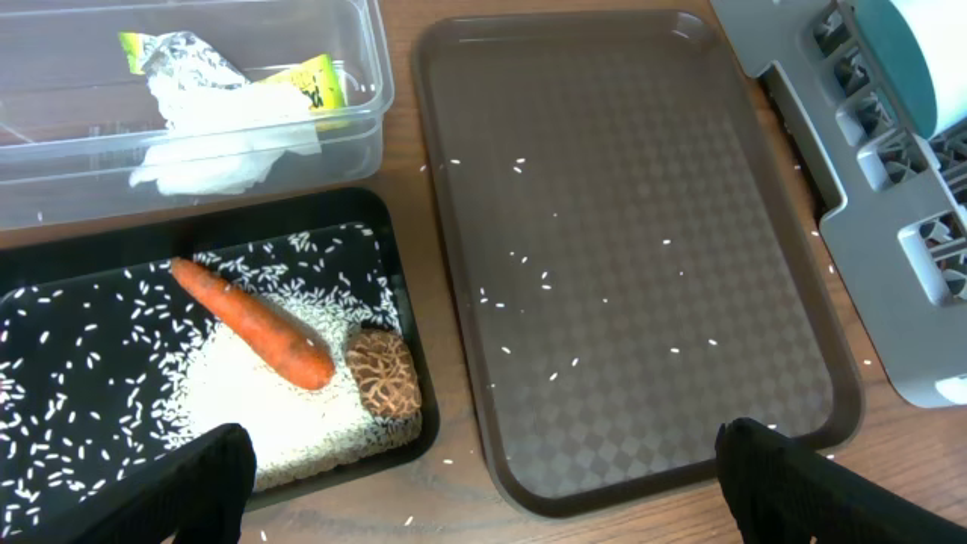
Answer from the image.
Point to the blue bowl.
(922, 76)

